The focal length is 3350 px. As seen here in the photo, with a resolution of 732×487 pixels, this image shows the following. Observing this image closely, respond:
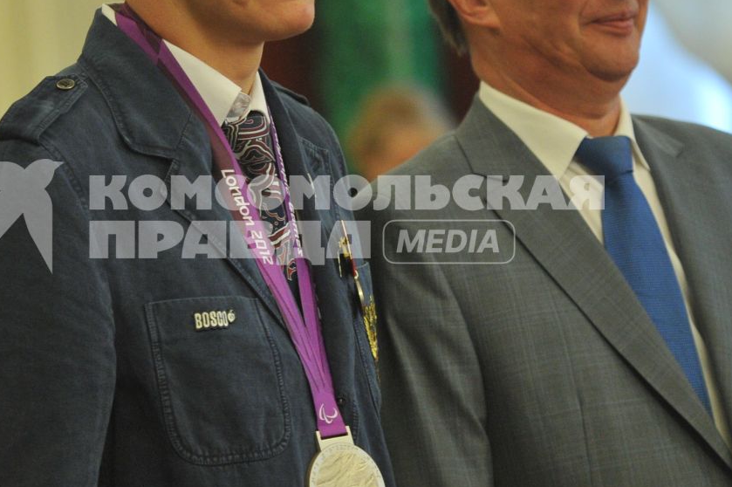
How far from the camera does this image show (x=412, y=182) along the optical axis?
12.3 ft

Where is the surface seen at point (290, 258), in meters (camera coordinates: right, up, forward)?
(-0.07, -0.01, 3.24)

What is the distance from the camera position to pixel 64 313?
2.72 m

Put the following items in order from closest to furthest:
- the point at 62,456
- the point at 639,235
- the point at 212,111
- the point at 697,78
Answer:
the point at 62,456 < the point at 212,111 < the point at 639,235 < the point at 697,78

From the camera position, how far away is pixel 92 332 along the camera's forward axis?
2.73 metres

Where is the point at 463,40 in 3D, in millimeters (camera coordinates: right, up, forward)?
(118, 246, 4058)

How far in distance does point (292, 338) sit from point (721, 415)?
75 cm

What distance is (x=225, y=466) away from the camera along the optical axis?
111 inches

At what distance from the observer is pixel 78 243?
9.07ft

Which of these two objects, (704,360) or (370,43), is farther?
(370,43)

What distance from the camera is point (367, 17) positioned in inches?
369

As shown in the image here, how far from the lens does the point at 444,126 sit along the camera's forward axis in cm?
880

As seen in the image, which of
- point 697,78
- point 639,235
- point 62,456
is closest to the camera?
point 62,456

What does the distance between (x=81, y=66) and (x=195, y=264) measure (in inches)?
11.2

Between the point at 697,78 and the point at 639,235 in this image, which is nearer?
the point at 639,235

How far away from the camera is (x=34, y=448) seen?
2.65 meters

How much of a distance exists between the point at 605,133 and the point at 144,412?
1190 millimetres

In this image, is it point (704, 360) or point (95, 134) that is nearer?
point (95, 134)

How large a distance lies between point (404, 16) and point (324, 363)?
6.28 meters

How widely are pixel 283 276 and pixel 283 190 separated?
0.11 meters

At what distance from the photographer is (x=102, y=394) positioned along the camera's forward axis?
2717 mm

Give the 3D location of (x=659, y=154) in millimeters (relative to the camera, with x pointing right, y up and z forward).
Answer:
(341, 104, 3913)

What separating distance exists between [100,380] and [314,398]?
384 millimetres
